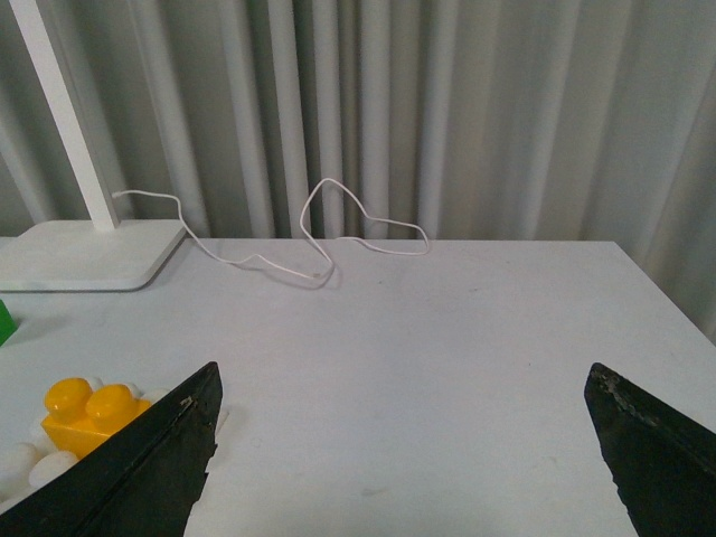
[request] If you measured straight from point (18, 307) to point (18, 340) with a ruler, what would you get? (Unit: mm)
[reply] Approximately 69 millimetres.
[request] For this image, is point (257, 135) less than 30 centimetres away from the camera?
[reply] No.
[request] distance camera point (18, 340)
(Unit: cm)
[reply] Somewhere near 42.7 centimetres.
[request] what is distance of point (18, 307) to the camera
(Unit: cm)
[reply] 47.7 centimetres.
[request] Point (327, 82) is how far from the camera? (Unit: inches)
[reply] The depth is 20.5 inches.
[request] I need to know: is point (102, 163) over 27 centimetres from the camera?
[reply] Yes.
